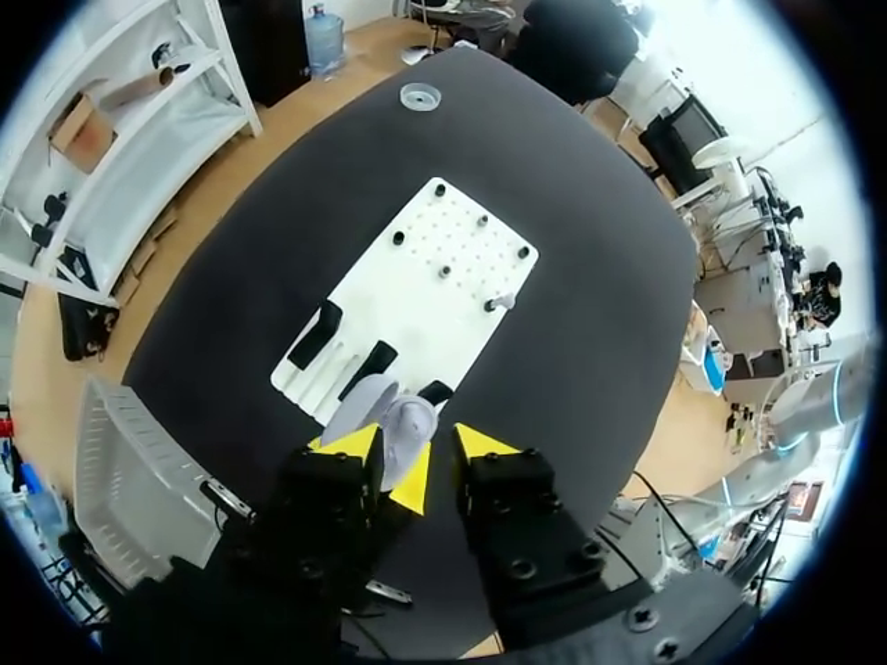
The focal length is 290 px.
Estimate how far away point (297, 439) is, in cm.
26.6
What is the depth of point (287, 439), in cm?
26.4
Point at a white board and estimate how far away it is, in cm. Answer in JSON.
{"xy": [395, 298], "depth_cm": 29.5}
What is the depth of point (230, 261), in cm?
27.7
